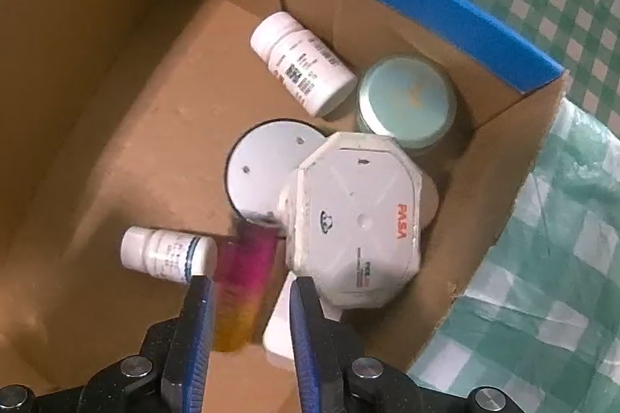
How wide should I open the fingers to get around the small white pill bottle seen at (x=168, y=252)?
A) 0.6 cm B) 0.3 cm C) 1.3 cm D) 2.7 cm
D

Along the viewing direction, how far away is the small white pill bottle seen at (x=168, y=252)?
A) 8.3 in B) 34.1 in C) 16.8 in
A

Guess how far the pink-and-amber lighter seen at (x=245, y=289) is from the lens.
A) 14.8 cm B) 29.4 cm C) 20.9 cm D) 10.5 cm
C

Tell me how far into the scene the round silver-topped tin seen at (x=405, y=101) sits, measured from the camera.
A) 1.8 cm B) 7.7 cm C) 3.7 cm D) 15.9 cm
D

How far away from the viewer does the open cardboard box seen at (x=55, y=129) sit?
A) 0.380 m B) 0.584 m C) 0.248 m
C

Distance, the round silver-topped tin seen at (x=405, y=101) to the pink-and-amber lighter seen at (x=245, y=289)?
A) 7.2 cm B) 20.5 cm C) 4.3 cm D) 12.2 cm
D

